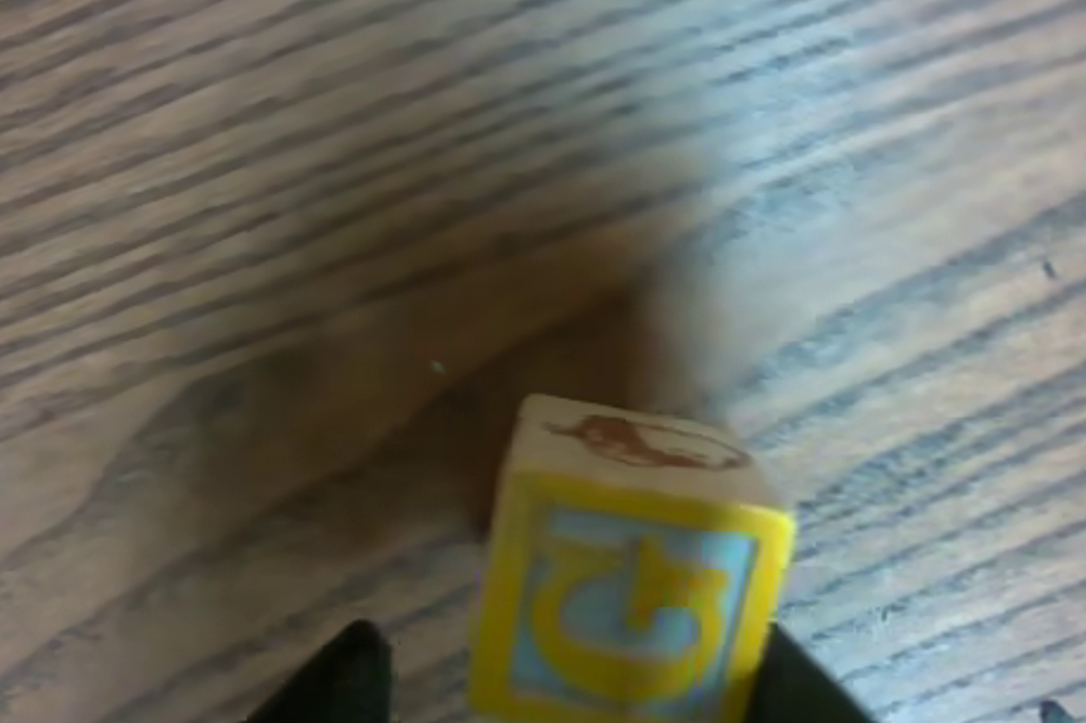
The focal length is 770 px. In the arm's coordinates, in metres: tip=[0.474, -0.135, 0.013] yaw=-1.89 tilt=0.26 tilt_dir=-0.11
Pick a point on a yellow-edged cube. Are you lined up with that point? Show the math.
Yellow-edged cube: at (636, 591)
Spot straight below the gripper: (545, 663)
Gap right in the picture ≈ 0.009 m
Gap up in the picture ≈ 0.017 m
Picture right, in the arm's axes = (cos(yaw), sin(yaw)) = (cos(-1.89), sin(-1.89)) = (-0.314, -0.949)
Picture up, in the arm's axes = (-sin(yaw), cos(yaw)) = (0.949, -0.314)
Move = gap right × picture right + gap up × picture up = 0.009 × (-0.314, -0.949) + 0.017 × (0.949, -0.314) = (0.013, -0.014) m
New position = tip + move = (0.474, -0.135) + (0.013, -0.014) = (0.487, -0.149) m
Length of the move = √(0.013² + (-0.014)²) = 0.019 m
Lined up (within 0.02 m)? 0.019 < 0.02, so yes
